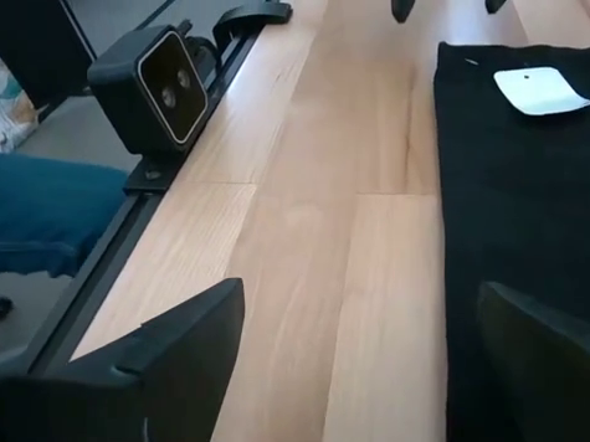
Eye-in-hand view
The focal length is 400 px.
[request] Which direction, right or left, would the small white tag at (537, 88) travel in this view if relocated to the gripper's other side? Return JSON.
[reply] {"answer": "left"}
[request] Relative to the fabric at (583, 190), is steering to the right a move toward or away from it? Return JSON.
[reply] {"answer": "toward"}
